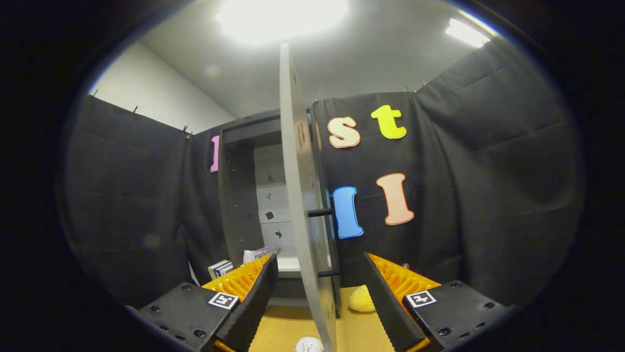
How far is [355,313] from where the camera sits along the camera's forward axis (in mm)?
429

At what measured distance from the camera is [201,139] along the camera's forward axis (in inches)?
34.78

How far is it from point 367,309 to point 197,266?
849mm

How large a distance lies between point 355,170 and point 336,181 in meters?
0.091

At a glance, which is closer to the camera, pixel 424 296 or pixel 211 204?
pixel 424 296

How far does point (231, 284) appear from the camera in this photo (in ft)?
0.269

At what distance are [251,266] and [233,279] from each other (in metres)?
0.024

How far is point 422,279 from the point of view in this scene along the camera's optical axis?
0.248ft

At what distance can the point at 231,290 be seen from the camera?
0.248 ft

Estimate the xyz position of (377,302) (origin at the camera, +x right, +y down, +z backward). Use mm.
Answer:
(41, 94, -79)

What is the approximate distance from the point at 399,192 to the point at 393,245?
247 mm

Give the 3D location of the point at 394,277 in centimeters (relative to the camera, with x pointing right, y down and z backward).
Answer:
(5.3, 7.5, -8.7)

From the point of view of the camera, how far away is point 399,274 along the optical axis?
89mm

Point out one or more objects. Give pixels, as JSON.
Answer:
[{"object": "shelf bearing small boxes", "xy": [220, 268]}, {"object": "shoe cabinet door", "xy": [303, 201]}]

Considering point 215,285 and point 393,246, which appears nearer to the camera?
point 215,285

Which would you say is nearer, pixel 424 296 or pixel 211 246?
pixel 424 296

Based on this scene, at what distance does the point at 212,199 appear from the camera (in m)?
0.774

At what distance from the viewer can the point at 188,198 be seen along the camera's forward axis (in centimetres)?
77.4
